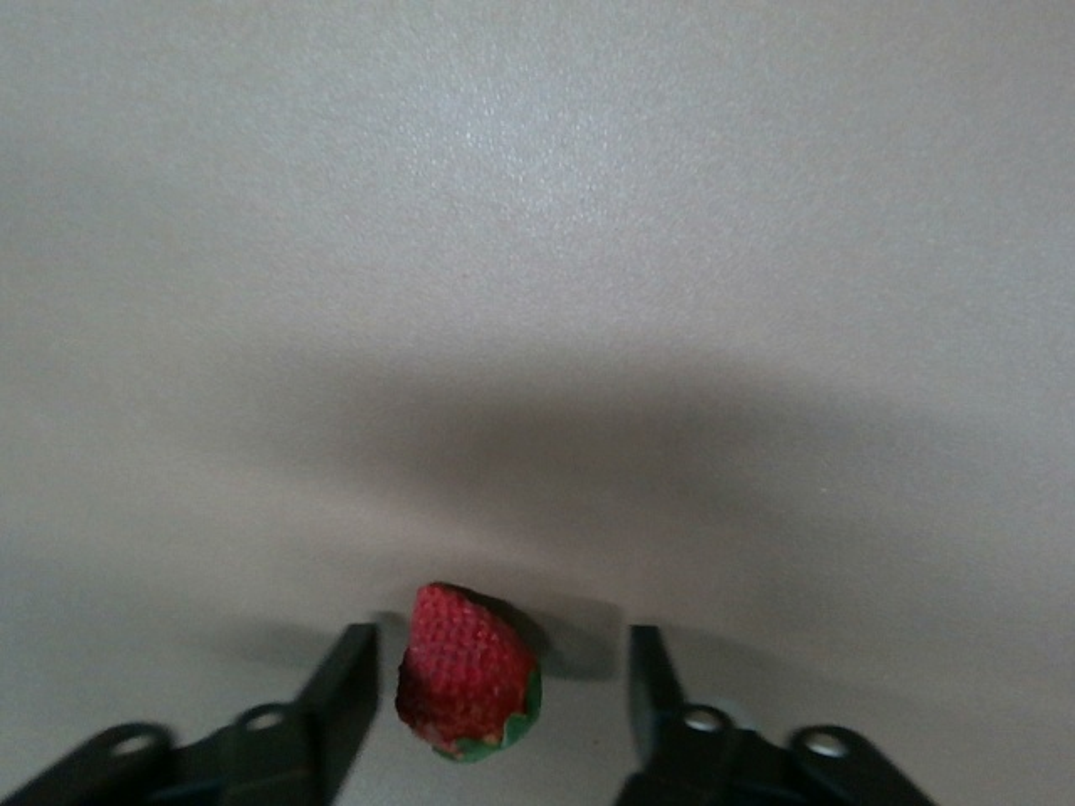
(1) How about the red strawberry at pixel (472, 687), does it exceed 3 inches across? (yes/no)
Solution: no
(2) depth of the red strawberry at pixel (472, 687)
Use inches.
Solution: 5 inches
